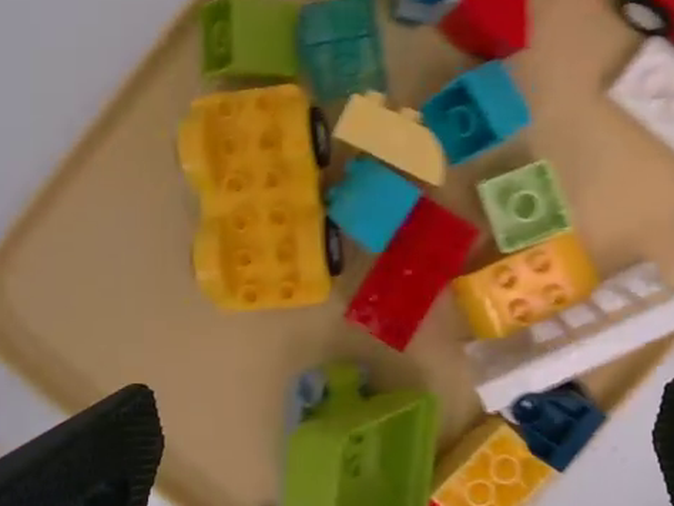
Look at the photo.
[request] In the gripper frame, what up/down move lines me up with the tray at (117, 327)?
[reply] Go 9.7 centimeters down.
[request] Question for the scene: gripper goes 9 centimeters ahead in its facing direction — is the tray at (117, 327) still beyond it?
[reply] Yes
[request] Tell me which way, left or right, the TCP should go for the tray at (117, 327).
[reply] That's left.
